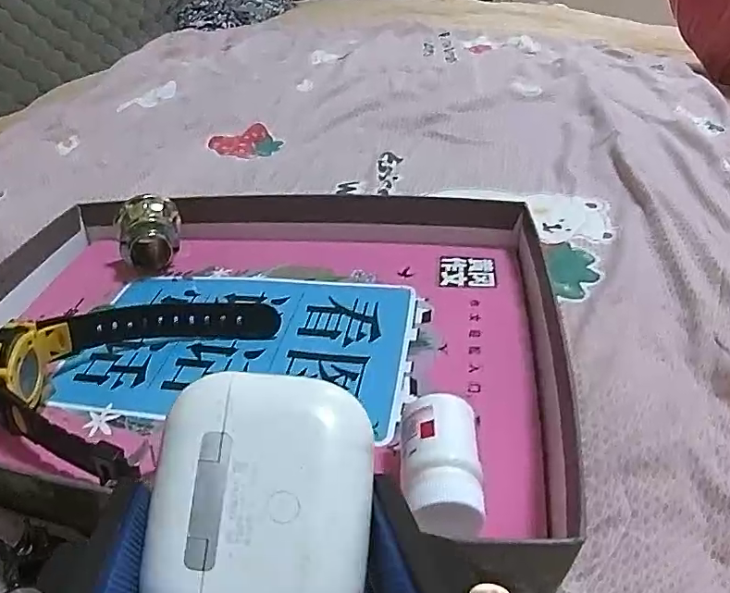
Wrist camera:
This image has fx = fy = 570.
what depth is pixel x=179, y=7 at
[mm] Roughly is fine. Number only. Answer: 1278
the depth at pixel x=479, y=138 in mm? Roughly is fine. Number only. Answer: 501
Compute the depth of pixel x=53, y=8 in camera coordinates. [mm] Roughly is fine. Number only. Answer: 880
